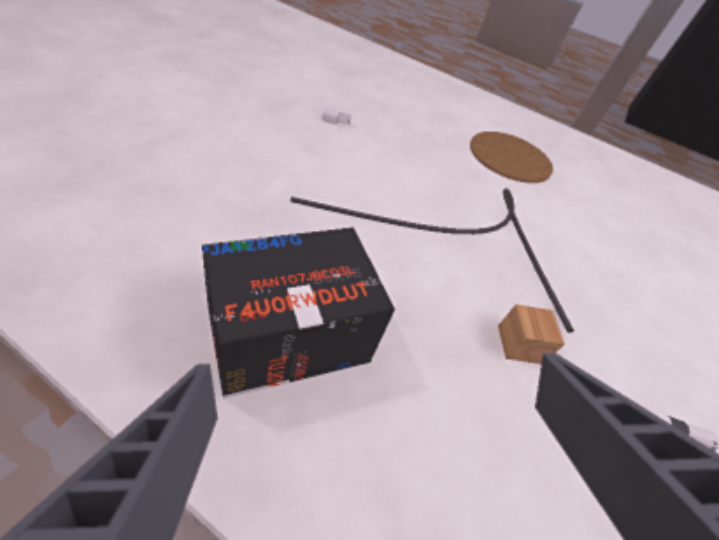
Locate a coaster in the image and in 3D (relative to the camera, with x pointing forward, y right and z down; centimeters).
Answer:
(511, 156), at (48.1, 17.9, -13.4)

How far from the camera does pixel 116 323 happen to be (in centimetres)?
24.7

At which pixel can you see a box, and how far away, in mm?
[291, 307], 208 mm

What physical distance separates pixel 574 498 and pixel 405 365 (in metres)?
0.117

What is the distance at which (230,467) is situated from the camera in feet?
0.692

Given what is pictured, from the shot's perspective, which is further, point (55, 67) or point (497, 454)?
point (55, 67)

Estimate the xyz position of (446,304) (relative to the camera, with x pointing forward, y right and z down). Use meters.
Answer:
(0.315, 0.066, 0.025)

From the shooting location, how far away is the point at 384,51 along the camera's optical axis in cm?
63.6

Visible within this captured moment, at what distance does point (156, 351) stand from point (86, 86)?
0.333 m

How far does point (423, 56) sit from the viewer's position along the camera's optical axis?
257.1cm

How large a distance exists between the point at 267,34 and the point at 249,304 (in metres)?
0.542

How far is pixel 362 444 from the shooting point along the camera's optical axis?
0.233 m

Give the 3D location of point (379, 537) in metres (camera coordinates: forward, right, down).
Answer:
(0.206, 0.010, 0.131)

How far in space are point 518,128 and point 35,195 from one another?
0.538 m

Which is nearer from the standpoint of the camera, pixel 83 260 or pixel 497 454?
pixel 497 454

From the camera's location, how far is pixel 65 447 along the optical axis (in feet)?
2.578

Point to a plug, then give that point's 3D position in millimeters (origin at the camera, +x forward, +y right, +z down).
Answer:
(335, 116), at (447, -26, -172)

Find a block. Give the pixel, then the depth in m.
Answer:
(530, 333), 0.276 m

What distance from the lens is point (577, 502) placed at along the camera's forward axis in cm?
23.9

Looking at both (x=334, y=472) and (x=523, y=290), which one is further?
(x=523, y=290)

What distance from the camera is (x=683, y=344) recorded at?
340 mm
